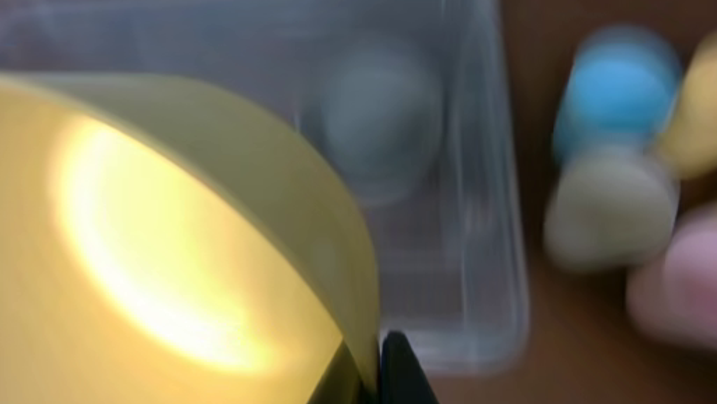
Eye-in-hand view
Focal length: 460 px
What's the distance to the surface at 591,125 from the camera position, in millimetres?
334 millimetres.
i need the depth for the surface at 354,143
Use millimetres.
416 millimetres.
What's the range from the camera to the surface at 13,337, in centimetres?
12.0 centimetres.
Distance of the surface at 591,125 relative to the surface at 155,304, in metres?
0.320 metres.
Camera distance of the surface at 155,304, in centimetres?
13.6 centimetres.
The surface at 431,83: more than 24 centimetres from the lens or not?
Yes.
